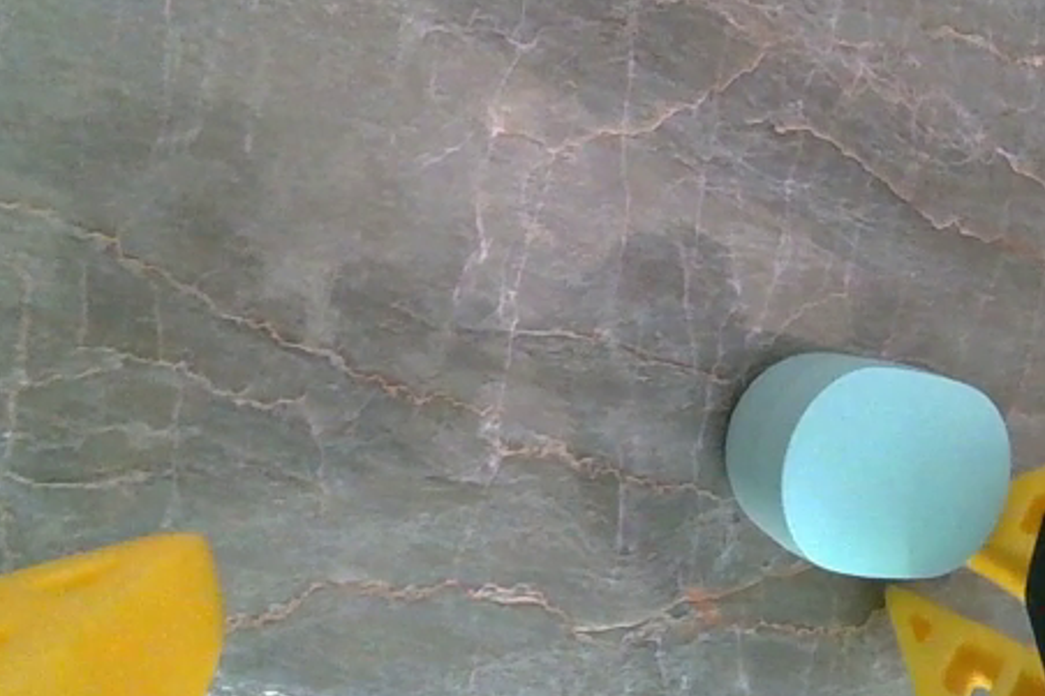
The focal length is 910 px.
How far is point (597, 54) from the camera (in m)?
0.168
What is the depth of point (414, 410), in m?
0.157
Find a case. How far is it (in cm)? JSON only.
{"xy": [877, 468], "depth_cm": 17.0}
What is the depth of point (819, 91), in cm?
19.1
